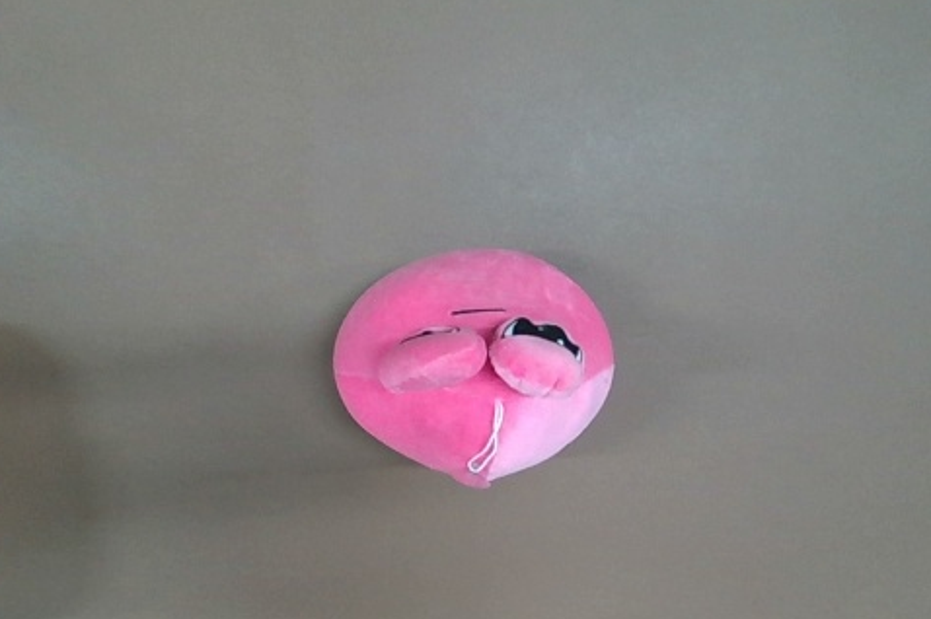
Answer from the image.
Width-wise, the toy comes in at 7 in.
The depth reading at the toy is 17 in.
